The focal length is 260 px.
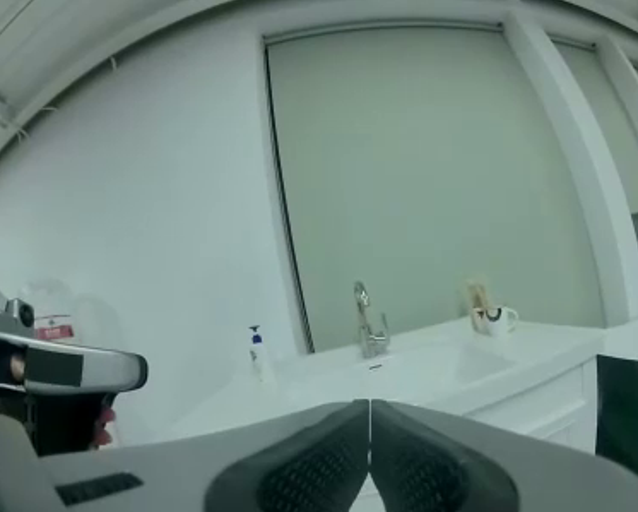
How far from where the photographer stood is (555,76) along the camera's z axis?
91.1 cm

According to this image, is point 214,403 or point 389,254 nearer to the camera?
point 214,403

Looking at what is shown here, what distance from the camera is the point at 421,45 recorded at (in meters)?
1.206

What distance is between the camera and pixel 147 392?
954mm

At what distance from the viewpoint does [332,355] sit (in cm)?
86.8

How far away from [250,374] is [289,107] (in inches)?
47.64

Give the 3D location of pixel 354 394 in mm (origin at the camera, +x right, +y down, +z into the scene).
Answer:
(99, 428, 729)

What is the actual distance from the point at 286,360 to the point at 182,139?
1034 mm

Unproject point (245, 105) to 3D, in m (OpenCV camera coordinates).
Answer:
(-0.340, -0.655, 1.070)

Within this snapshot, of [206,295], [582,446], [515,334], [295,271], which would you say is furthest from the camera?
[295,271]

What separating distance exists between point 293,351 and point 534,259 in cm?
115.3

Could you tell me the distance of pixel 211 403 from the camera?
678mm

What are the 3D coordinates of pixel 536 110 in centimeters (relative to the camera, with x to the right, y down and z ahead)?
(119.6, -88.2, 105.7)

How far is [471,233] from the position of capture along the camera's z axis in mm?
1013

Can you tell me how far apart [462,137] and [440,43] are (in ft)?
2.308

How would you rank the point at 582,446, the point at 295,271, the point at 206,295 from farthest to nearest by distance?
the point at 295,271 → the point at 206,295 → the point at 582,446

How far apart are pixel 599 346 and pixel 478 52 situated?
5.611 ft

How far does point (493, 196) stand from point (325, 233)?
31.75 inches

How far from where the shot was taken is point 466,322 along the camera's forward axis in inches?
32.57

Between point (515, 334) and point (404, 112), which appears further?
point (404, 112)

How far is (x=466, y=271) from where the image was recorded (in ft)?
3.255

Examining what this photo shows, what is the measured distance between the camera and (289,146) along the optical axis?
1.187 metres

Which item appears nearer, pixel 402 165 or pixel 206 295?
pixel 206 295
